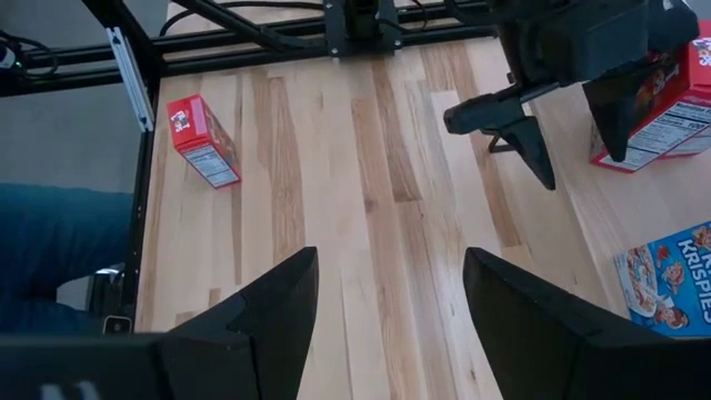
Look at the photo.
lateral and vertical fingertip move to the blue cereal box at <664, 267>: 225 millimeters to the right and 87 millimeters down.
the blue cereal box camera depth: 274 millimeters.
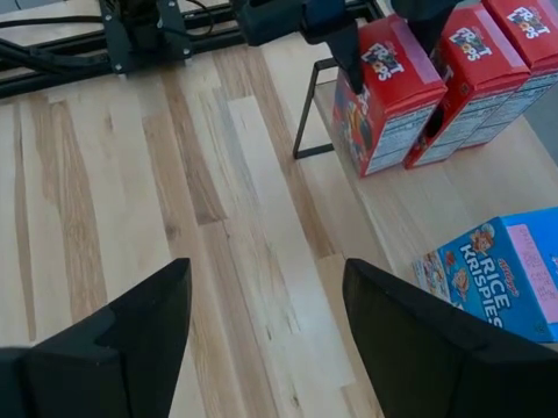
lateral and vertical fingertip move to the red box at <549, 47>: 211 millimeters to the right and 72 millimeters up.
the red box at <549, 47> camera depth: 262 millimeters.
